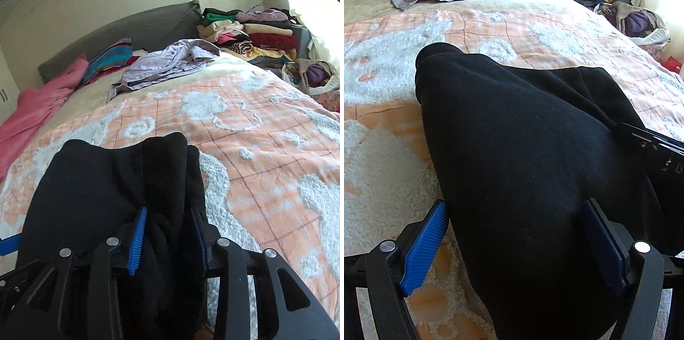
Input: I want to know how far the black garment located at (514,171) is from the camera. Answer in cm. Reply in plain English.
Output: In this image, the depth of the black garment located at (514,171) is roughly 11.8 cm.
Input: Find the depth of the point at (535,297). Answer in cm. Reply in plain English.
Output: From the lens, the point at (535,297) is about 9.3 cm away.
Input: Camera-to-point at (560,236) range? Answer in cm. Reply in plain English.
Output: Along the camera's viewing axis, the point at (560,236) is 10.5 cm out.
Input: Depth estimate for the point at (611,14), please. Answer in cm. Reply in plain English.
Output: The camera's distance to the point at (611,14) comes out to 106.0 cm.
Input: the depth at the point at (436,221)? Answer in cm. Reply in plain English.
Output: Judging by eye, the point at (436,221) is 10.3 cm from the camera.
